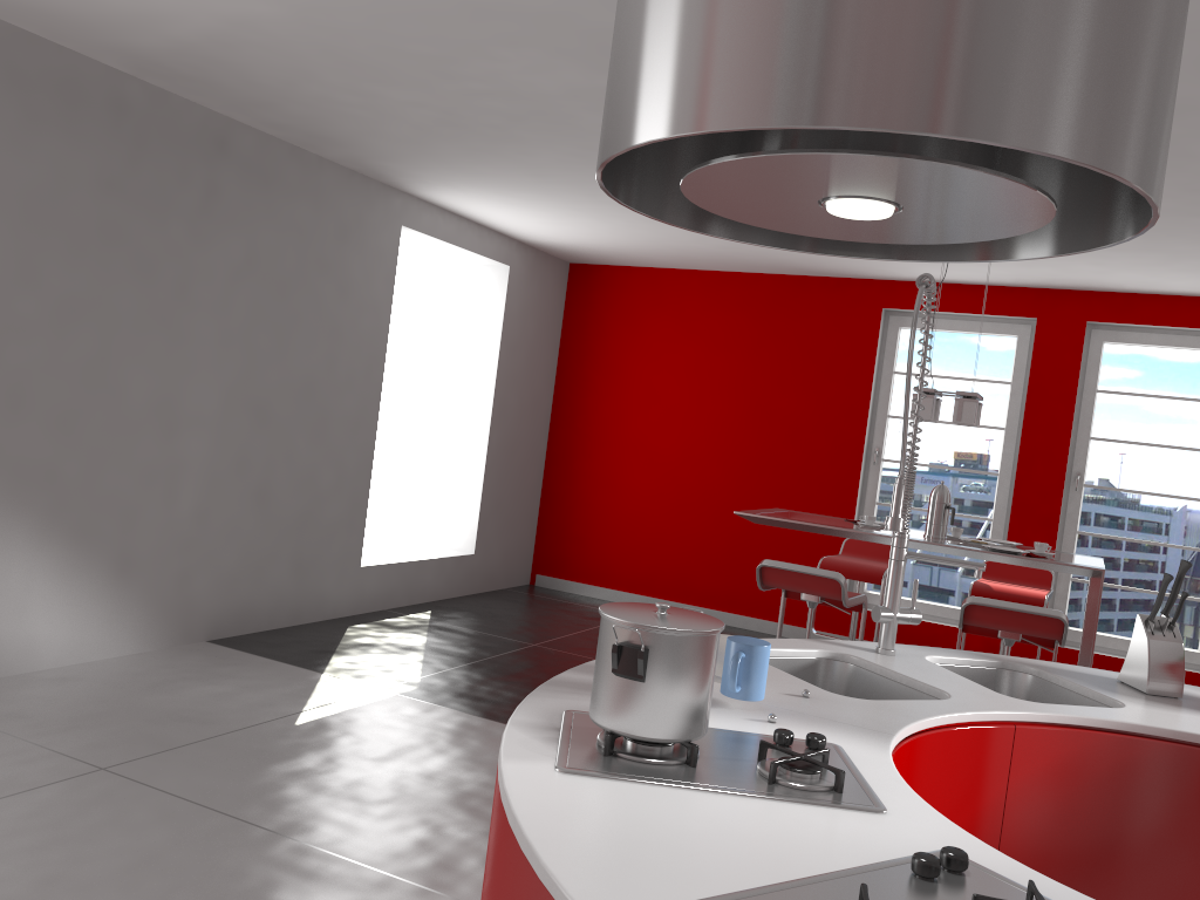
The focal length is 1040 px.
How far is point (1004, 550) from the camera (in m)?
4.814
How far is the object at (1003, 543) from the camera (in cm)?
531.7
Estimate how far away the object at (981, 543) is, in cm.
508.4
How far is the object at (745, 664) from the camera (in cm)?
186.3
